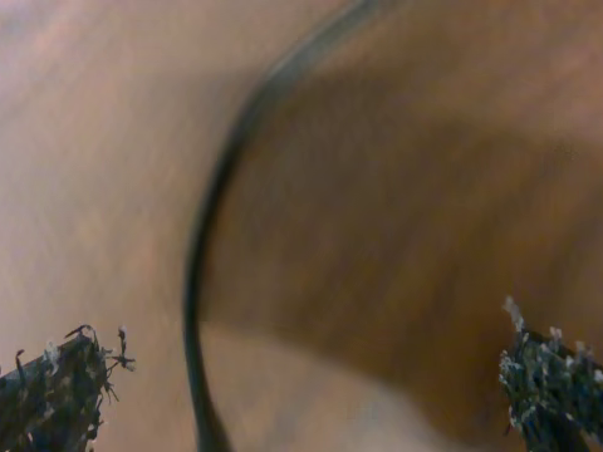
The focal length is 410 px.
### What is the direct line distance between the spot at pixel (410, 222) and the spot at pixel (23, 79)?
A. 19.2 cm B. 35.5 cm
A.

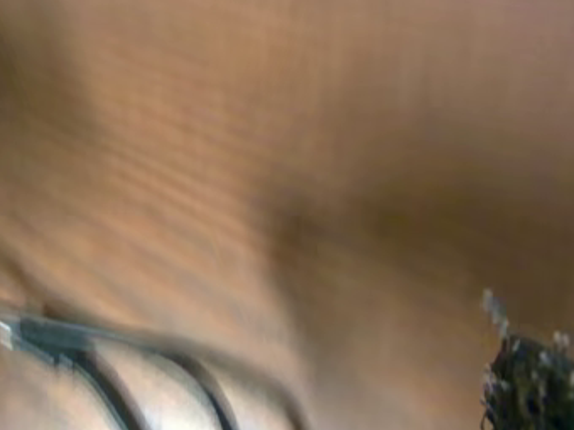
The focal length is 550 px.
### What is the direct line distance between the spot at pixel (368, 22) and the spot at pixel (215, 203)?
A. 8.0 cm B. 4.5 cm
A.

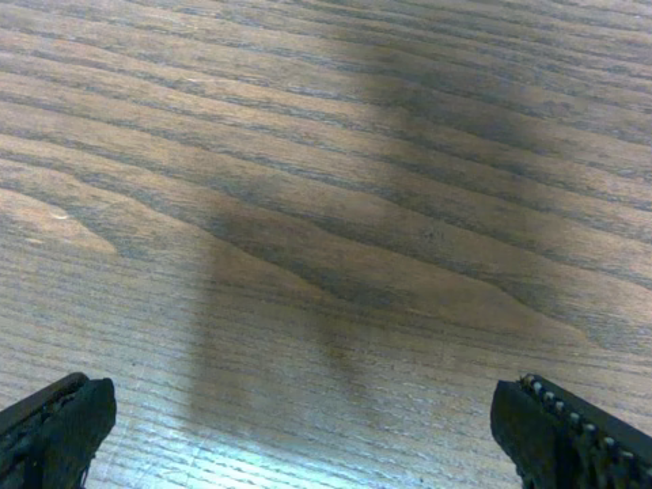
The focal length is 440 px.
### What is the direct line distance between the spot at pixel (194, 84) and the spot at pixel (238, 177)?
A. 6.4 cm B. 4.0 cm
B.

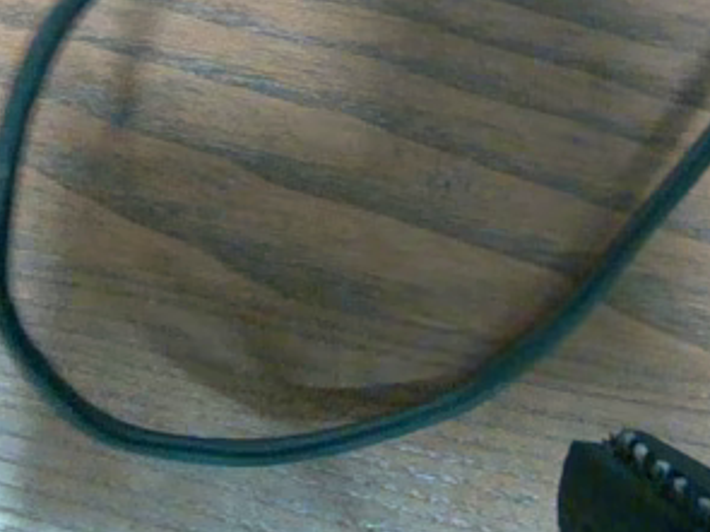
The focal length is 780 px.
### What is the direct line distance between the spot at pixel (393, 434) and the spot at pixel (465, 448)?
1.3 cm.

